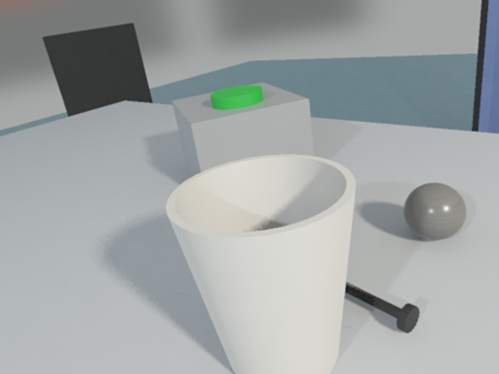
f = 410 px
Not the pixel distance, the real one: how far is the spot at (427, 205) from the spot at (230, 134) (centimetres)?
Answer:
15.1
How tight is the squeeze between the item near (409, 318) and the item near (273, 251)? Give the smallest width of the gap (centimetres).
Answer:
1.6
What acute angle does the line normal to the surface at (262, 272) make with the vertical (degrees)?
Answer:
82
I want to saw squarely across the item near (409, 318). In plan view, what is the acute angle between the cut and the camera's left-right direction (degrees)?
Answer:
36
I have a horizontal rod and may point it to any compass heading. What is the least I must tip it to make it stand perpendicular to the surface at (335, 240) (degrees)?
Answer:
8
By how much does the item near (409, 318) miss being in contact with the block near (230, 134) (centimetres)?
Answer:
14.4
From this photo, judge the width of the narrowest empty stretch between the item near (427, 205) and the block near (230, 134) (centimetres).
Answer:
10.9
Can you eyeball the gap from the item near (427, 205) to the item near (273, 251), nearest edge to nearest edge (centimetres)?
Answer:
7.4
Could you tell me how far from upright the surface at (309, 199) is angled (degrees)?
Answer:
8
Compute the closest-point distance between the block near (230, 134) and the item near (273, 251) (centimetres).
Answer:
13.2
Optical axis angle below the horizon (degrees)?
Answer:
24
